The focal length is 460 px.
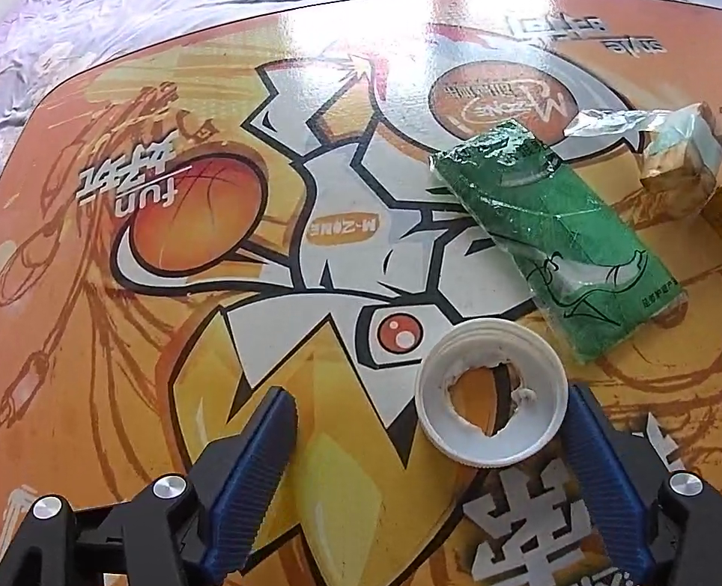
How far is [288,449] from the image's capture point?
0.118 m

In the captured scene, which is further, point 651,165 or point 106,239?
point 106,239

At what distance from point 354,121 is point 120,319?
11.8 centimetres

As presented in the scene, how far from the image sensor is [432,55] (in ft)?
0.637

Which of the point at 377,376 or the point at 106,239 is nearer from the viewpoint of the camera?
the point at 377,376

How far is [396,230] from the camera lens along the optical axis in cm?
15.1

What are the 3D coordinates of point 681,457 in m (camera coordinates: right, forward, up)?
(0.091, 0.104, -0.050)

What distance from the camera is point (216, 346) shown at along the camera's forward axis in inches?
5.55

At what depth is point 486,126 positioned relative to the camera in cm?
16.9

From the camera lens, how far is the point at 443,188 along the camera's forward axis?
15.7 centimetres

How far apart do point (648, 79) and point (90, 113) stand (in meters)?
0.299

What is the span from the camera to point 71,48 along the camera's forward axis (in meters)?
0.716

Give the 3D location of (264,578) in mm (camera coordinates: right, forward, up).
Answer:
(-30, 108, -78)

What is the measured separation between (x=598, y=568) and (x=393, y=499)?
6.0cm

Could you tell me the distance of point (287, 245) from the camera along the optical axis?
15.4 centimetres

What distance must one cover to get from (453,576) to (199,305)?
0.113 metres

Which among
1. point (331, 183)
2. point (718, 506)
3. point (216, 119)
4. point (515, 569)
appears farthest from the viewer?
point (216, 119)

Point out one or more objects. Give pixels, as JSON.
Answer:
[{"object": "white ring", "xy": [490, 391]}]
